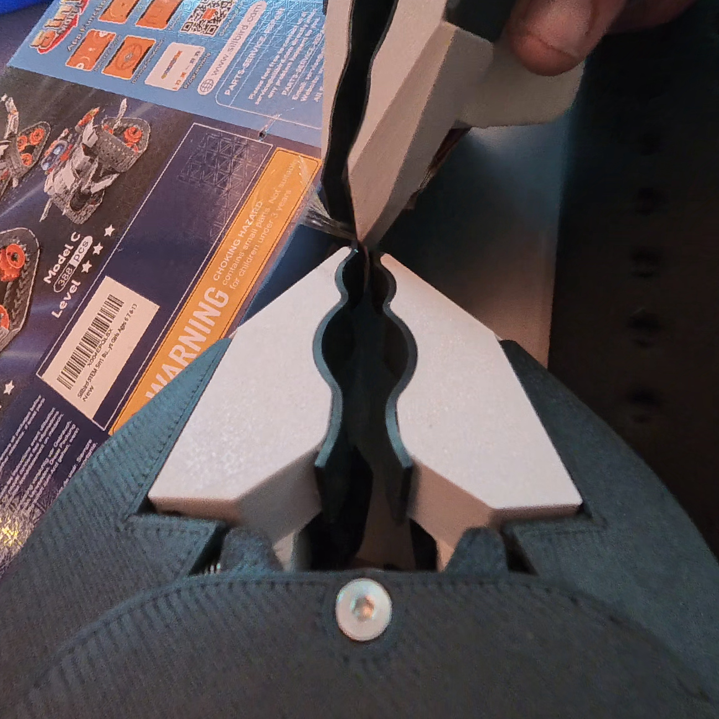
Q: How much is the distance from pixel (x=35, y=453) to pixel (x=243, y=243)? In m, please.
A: Straight line: 0.09 m.
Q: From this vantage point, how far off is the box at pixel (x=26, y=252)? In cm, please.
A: The camera is 17 cm from the box at pixel (x=26, y=252).
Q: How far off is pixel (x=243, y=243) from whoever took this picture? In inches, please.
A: The camera is 5 in from pixel (x=243, y=243).
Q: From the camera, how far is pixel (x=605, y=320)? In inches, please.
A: Close to 5 in.
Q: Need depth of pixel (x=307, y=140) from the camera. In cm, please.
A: It's 14 cm away.
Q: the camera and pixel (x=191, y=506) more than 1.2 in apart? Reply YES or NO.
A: YES
